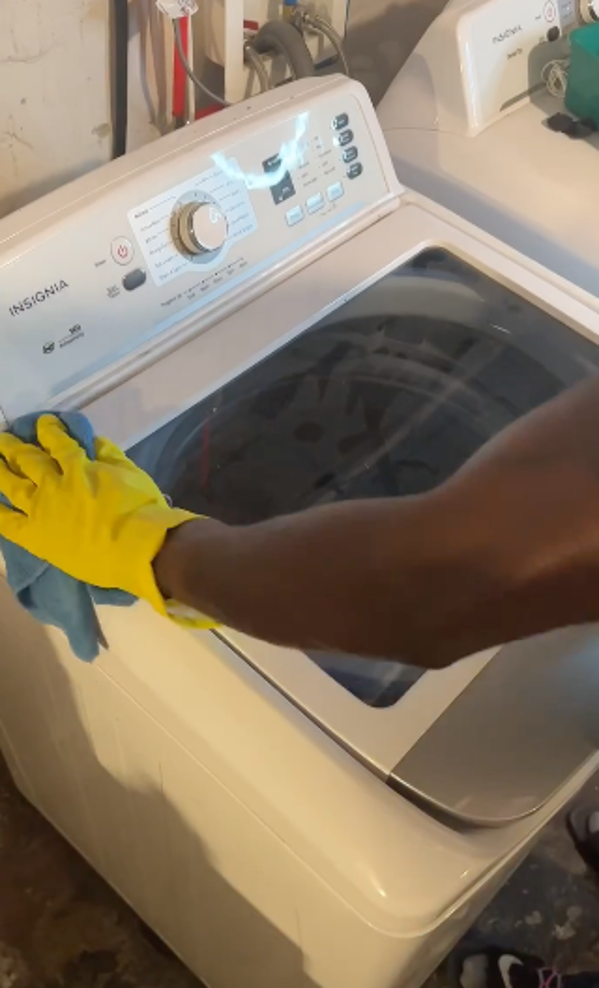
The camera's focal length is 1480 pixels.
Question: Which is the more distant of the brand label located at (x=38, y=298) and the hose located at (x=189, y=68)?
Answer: the hose

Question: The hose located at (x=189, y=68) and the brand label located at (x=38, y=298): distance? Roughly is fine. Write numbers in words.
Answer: two feet

